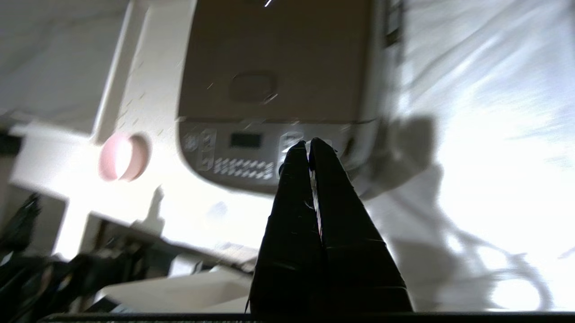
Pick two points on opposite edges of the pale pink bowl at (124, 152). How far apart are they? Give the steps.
True span: about 11.1 cm
Opposite edges: (118, 178), (128, 137)
Apparent span = sqrt((128 - 118)^2 + (178 - 137)^2) = 42 px
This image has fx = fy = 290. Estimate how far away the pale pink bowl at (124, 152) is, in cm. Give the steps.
Distance = focal length * true span / apparent span = 290 * 11.1 / 42 = 76.6 cm
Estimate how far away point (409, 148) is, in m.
0.41
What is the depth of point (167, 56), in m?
0.71
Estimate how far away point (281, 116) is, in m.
0.29
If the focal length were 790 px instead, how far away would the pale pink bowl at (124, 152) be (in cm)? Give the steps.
Distance = focal length * true span / apparent span = 790 * 11.1 / 42 = 208.8 cm
